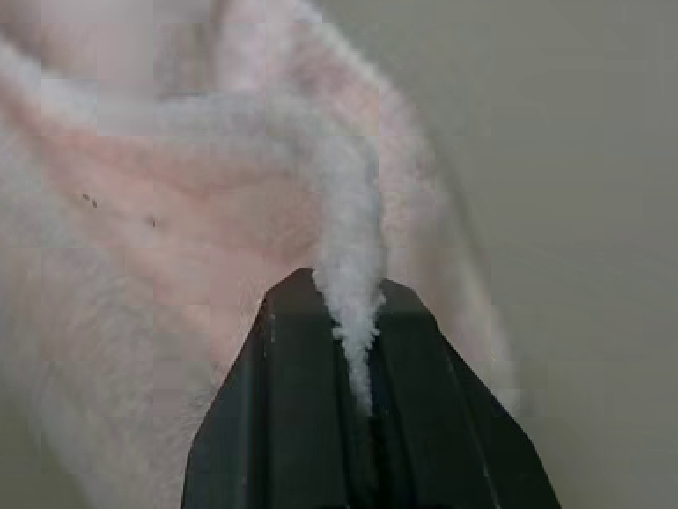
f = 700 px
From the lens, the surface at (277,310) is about 7cm away.
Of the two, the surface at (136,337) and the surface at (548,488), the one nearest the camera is the surface at (548,488).
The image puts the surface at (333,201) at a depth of 9cm.
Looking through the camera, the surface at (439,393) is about 7cm away.
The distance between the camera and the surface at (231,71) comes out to 16cm.
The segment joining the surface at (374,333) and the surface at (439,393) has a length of 1cm.
